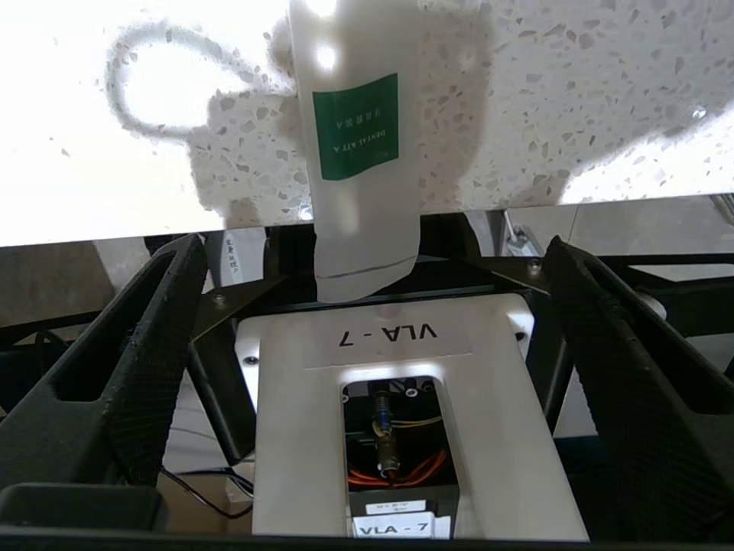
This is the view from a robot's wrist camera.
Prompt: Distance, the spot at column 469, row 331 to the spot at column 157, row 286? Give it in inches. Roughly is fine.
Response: 9

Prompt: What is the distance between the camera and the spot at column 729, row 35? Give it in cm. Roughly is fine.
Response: 15

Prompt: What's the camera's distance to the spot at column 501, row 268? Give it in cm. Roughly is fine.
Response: 32

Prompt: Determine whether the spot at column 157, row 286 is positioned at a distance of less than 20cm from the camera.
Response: Yep.

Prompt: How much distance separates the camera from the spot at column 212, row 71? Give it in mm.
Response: 139

